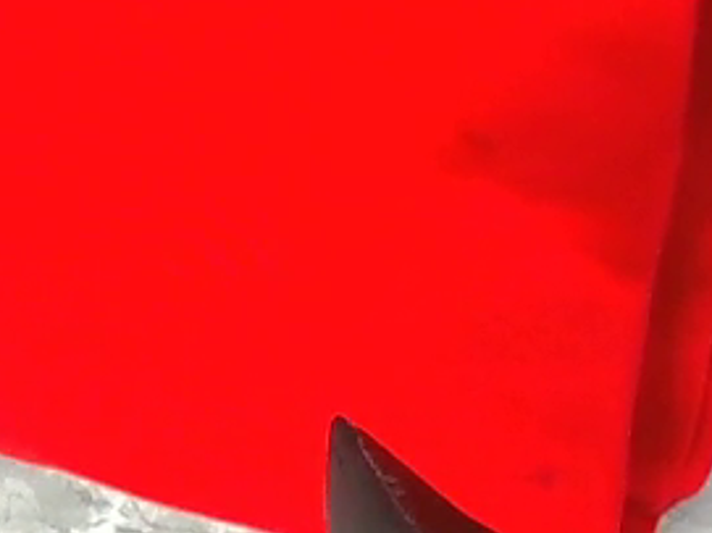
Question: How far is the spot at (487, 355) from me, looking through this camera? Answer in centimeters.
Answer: 21.0

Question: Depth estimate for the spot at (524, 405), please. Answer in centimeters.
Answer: 21.1

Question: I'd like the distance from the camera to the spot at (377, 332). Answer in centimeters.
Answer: 21.7

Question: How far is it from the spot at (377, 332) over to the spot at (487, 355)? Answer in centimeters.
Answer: 2.3

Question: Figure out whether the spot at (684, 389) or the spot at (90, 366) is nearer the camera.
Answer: spot at (684, 389)

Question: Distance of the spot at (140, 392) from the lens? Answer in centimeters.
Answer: 23.9

